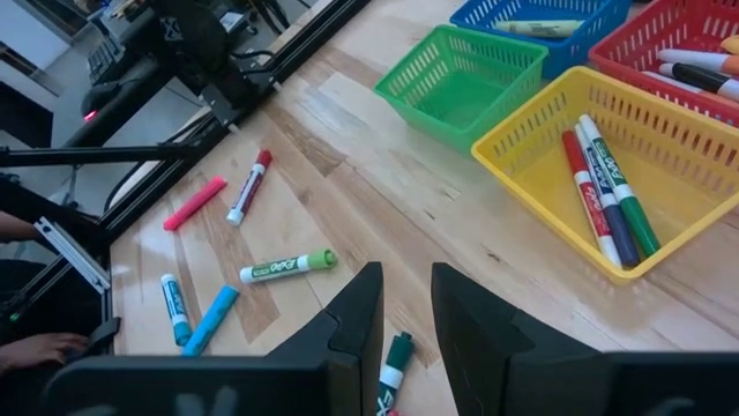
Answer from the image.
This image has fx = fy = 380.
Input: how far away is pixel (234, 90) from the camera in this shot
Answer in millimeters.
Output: Approx. 637 millimeters.
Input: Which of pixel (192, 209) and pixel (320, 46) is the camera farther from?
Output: Pixel (320, 46).
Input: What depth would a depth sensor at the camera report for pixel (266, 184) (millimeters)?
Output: Approx. 527 millimeters.
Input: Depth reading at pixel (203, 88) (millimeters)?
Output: Approx. 615 millimeters.
